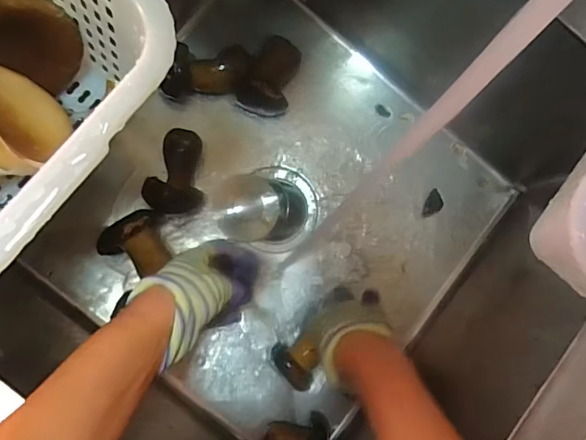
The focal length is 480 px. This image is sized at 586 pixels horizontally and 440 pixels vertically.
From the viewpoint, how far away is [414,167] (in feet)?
2.094

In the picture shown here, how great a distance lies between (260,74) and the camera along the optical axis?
0.607m

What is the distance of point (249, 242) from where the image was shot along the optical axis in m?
0.612

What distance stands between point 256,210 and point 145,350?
30.6cm

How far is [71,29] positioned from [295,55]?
0.348m

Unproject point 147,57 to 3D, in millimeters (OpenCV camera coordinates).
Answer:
(-76, -84, 249)

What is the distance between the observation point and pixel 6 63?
301 mm

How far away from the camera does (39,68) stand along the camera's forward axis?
0.316 metres

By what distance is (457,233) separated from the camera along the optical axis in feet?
2.111

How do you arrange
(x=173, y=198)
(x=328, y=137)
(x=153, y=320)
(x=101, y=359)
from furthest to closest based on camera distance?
(x=328, y=137)
(x=173, y=198)
(x=153, y=320)
(x=101, y=359)

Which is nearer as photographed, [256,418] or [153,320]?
[153,320]

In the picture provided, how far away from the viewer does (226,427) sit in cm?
58.9

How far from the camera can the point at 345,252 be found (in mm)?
627

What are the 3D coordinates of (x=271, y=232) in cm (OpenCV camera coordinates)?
(-2.7, 1.7, 61.6)

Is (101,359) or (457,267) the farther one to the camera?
(457,267)

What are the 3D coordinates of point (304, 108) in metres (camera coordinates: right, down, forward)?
(0.015, -0.147, 0.628)

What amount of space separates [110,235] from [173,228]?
82 millimetres

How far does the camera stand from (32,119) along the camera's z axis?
324 millimetres

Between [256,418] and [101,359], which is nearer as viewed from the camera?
[101,359]

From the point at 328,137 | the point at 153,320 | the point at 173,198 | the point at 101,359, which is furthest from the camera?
the point at 328,137

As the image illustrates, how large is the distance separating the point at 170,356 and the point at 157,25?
0.752ft

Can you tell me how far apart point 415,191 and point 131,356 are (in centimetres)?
44.2

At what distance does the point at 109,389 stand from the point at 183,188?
32.1 cm
